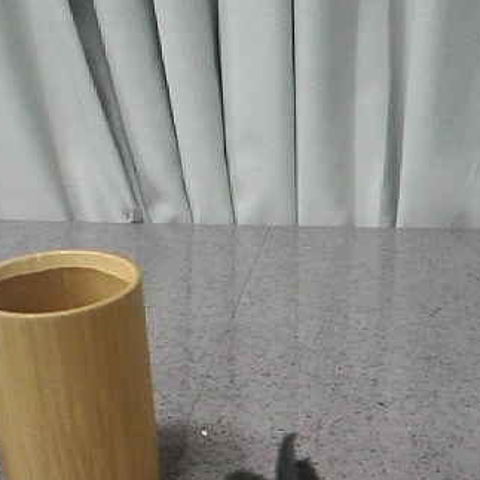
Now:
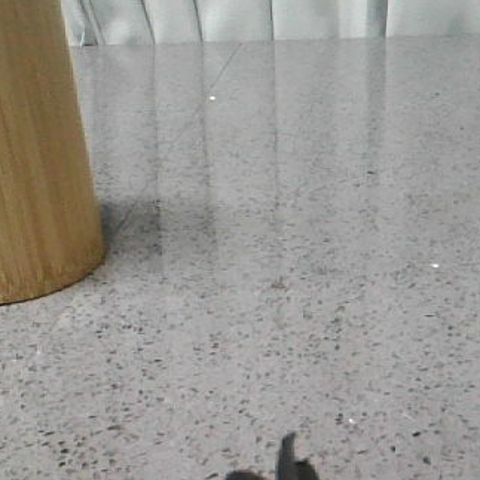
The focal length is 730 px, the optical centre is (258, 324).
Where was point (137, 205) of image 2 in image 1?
[186, 432]
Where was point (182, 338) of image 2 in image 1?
out of view
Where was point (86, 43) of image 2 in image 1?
[134, 221]
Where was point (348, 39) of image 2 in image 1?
[363, 229]
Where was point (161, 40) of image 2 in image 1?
[199, 222]
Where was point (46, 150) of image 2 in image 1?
[127, 432]
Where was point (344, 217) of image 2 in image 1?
[358, 457]
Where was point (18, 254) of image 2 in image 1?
out of view
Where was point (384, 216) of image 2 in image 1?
[391, 458]
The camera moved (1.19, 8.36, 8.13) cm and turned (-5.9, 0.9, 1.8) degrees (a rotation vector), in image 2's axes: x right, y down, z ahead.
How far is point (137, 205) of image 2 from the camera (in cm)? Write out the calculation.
Match in image 1: (186, 432)
Lens distortion: small
Without the rotation = (186, 432) rotated by (5.9, -0.9, -1.8) degrees = (177, 359)
Parallax in y = 359 - 205 = 154 px
Pixels from centre = 359 - 324 = 35 px
Depth = (focal length × move down - pixels from centre × move ahead) / parallax = (730 × 8.36 - 35 × 8.13) / 154 = (6102.8 - 284.55) / 154 = 5818.25 / 154 = 37.8 cm
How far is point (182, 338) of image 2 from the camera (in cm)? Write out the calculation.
Match in image 1: out of view, so can't triangulate
Depth ≈ 27.1 cm
